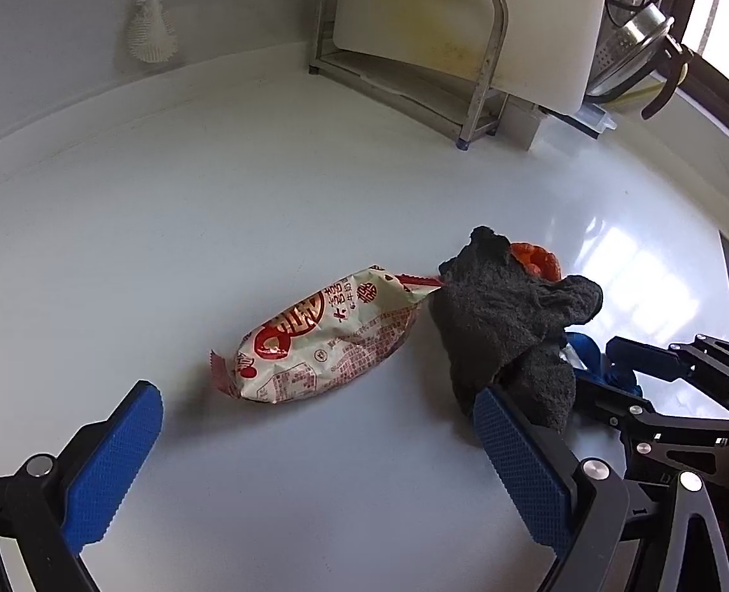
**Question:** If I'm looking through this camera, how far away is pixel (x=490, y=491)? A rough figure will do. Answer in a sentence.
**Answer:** Pixel (x=490, y=491) sits 16 cm from the camera.

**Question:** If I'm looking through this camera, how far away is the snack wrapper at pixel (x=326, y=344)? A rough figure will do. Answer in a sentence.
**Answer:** The snack wrapper at pixel (x=326, y=344) sits 17 cm from the camera.

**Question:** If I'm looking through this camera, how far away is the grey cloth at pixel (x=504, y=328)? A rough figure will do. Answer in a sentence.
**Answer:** The grey cloth at pixel (x=504, y=328) sits 17 cm from the camera.

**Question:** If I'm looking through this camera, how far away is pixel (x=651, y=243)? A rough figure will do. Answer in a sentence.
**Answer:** Pixel (x=651, y=243) sits 33 cm from the camera.

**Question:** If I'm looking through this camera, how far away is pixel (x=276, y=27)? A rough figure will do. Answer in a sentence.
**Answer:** Pixel (x=276, y=27) sits 34 cm from the camera.

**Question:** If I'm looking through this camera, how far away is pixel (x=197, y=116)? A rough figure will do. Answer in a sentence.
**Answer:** Pixel (x=197, y=116) sits 31 cm from the camera.

